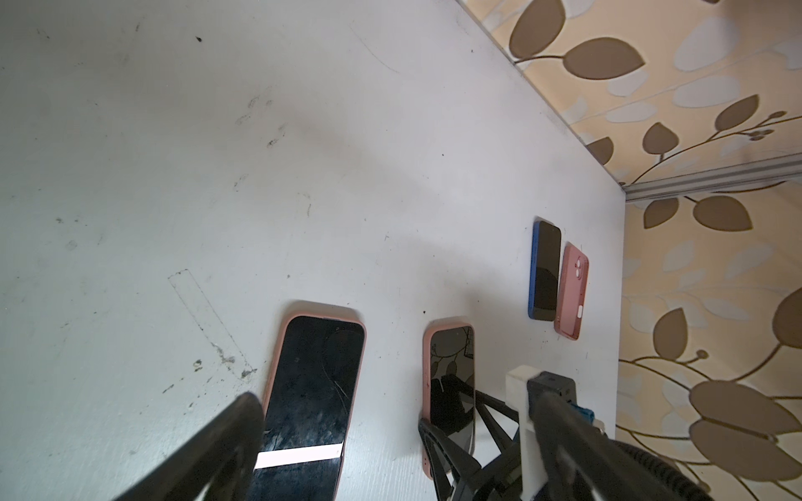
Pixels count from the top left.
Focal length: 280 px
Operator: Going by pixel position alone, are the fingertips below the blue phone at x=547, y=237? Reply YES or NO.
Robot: YES
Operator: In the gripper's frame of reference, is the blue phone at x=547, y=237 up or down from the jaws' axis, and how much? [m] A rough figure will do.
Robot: 0.10 meters down
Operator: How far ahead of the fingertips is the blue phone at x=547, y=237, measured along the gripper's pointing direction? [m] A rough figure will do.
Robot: 0.35 meters
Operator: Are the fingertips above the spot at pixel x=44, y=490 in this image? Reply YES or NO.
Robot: YES
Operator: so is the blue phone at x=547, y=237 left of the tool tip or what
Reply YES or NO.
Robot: NO
